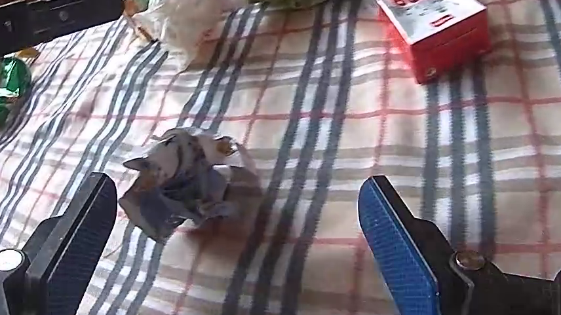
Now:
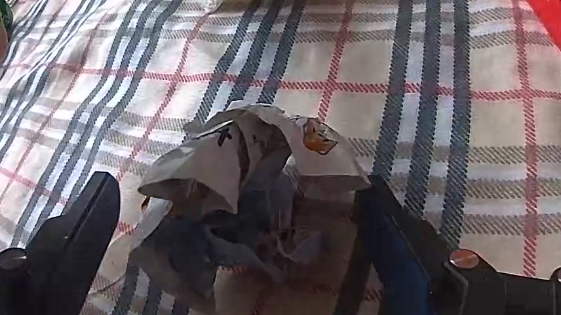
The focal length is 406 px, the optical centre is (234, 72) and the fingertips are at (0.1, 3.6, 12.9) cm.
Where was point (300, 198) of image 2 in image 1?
[230, 185]
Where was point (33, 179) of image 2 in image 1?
[57, 192]
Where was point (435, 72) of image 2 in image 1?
[322, 103]
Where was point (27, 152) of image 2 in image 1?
[52, 175]
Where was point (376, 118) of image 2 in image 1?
[280, 135]
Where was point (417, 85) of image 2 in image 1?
[309, 112]
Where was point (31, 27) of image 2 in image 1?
[47, 84]
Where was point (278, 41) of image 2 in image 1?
[224, 90]
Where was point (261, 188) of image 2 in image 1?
[197, 176]
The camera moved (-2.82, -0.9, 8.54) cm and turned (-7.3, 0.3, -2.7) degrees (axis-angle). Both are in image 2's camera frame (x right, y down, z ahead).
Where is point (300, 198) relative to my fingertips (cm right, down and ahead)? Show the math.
Match in image 1: (230, 185)
Lens distortion: small
Corrected for the turn = (230, 185) rotated by (7.3, -0.3, 2.7) degrees = (224, 131)
Parallax in x = 224 - 300 = -76 px
Pixels from centre = 224 - 234 = -10 px
Depth = (focal length * move right - pixels from centre * move ahead) / parallax = (406 * (-2.82) - (-10) * 8.54) / (-76) = (-1144.92 - (-85.4)) / (-76) = -1059.52 / (-76) = 13.9 cm
Right of the camera ~ 2.3 cm
Down from the camera ~ 4.5 cm
From the fingertips = (right, down, depth) - fingertips = (2.3, 4.5, 13.9) - (0.1, 3.6, 12.9) = (2.2, 0.9, 1.0) cm
Is that point where the fingertips would close? maybe
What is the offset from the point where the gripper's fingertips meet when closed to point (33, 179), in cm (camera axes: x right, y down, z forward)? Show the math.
Match in image 1: (57, 192)
Lens distortion: too large to triangulate
Depth ~ 19.2 cm
Right of the camera ~ -10.7 cm
Down from the camera ~ 5.7 cm
From the fingertips = (right, down, depth) - fingertips = (-10.7, 5.7, 19.2) - (0.1, 3.6, 12.9) = (-10.8, 2.1, 6.3) cm
Is that point where the fingertips would close? no
